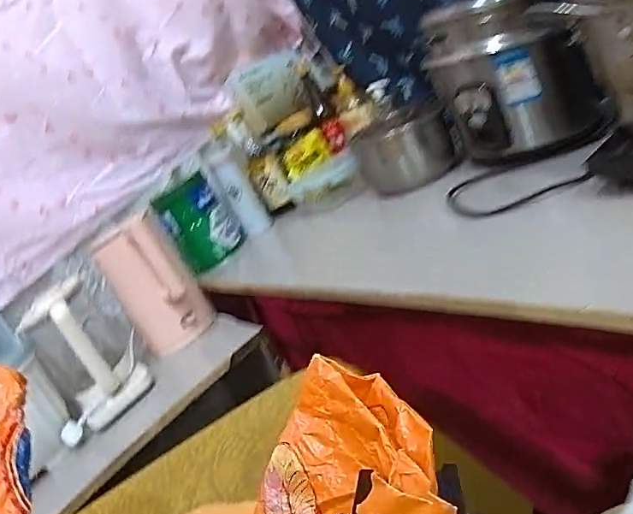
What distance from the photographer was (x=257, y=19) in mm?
1212

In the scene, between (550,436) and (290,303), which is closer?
(550,436)

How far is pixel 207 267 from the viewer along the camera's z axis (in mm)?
1059

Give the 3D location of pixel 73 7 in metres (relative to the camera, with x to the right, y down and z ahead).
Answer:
(-0.533, -0.551, 0.966)

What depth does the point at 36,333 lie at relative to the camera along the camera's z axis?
31.67 inches

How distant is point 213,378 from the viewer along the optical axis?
78.1 centimetres

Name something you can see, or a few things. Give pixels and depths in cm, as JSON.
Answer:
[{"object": "rice cooker", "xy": [500, 73], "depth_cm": 67.6}, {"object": "grey counter", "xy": [620, 269], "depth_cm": 39.5}]

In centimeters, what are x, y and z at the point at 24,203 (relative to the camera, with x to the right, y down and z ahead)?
(-57.9, -12.9, 93.5)

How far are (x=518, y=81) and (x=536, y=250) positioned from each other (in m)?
0.302

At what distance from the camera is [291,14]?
126.6 centimetres

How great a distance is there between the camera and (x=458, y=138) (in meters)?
0.800

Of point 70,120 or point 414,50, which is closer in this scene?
point 70,120

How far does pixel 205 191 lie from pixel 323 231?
0.971ft

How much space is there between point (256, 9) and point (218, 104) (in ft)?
0.833

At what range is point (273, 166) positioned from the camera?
113.2cm

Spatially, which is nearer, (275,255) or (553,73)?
(553,73)

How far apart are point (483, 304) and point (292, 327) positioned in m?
0.506

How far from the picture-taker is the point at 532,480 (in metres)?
0.731
